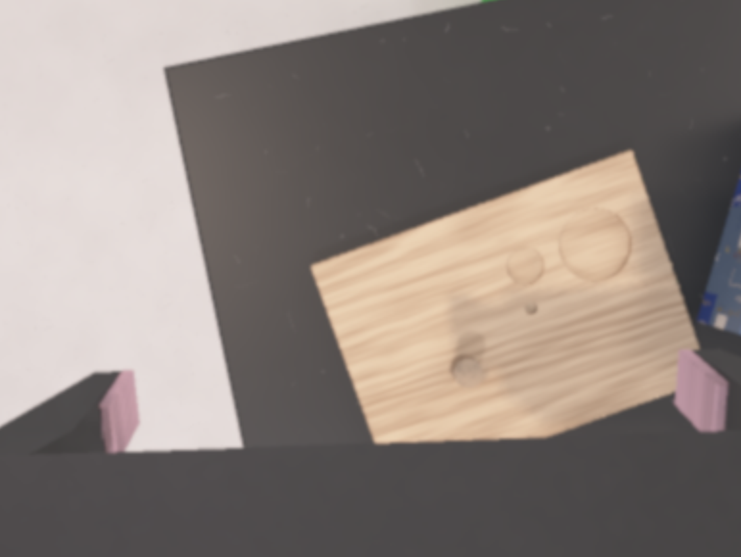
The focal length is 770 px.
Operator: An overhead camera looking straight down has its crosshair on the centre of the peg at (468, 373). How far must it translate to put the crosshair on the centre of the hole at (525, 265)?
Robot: 2.4 inches
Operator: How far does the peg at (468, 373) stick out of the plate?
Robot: 0.5 inches
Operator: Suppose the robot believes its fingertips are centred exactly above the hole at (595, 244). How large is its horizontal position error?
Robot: 4.7 inches
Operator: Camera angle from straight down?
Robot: 5 degrees
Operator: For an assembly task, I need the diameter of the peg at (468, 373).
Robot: 0.6 inches
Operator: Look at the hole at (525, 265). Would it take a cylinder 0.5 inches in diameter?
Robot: yes
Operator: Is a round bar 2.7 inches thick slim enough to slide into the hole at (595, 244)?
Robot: no
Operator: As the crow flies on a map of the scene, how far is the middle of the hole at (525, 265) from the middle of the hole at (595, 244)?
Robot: 1.5 inches
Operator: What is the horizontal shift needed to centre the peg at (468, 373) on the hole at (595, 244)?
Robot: 3.7 inches
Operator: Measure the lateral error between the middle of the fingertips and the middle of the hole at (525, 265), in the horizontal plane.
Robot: 3.3 inches
